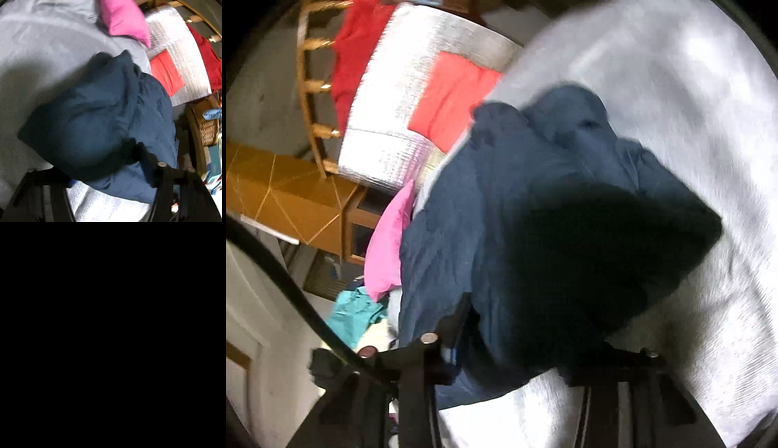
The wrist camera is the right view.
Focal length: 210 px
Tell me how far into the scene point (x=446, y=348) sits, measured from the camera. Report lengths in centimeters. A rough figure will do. Maybe 7 cm.
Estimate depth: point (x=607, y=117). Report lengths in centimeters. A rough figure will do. 13 cm, roughly.
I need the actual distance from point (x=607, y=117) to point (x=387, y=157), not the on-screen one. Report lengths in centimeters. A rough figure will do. I'd say 106 cm.
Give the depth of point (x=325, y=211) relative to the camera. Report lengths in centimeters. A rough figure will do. The camera is 79 cm from point (x=325, y=211).
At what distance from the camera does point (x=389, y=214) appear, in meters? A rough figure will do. Close to 0.64 m.
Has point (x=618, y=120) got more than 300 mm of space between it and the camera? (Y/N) N.
